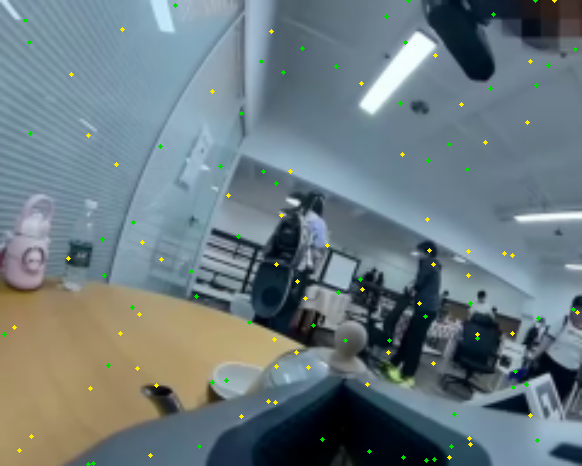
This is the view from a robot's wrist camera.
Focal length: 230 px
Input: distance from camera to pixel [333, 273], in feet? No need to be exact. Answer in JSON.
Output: {"result_ft": 9}
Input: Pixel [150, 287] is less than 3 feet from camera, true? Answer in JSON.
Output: {"result": false}
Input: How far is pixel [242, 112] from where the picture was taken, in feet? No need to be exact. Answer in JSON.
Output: {"result_ft": 9}
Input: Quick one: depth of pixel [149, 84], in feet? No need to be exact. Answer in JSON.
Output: {"result_ft": 3}
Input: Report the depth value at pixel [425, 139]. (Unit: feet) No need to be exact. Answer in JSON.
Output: {"result_ft": 11}
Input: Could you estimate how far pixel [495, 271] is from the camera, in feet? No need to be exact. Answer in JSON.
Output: {"result_ft": 13}
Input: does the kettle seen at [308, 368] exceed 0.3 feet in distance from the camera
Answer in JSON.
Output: {"result": true}
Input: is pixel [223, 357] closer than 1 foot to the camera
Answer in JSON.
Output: {"result": false}
